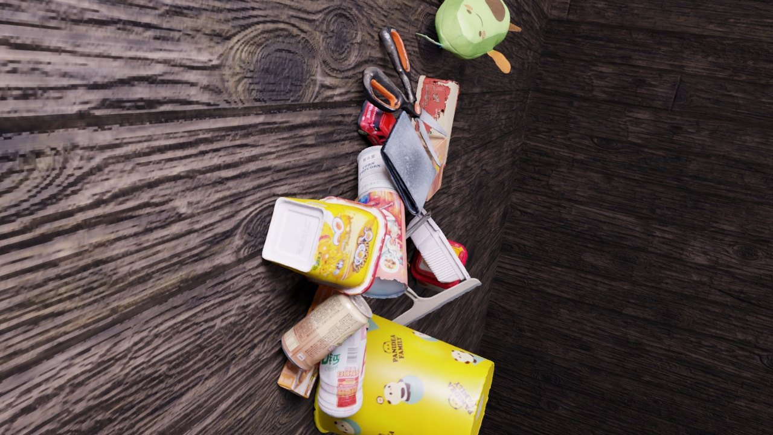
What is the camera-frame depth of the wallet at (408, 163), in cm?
79.0
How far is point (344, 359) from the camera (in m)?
0.772
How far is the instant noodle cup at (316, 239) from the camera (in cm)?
67.6
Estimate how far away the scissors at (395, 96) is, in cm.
83.4
